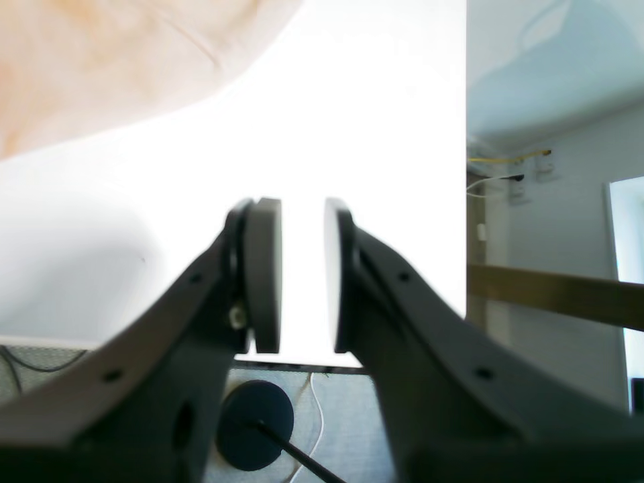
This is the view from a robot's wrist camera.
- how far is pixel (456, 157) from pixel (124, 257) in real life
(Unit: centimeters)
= 29.6
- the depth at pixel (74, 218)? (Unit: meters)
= 0.183
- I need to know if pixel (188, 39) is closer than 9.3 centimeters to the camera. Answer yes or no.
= no
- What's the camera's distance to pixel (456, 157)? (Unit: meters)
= 0.353
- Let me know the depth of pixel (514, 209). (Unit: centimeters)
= 142.2
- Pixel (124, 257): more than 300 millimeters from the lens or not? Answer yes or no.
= no
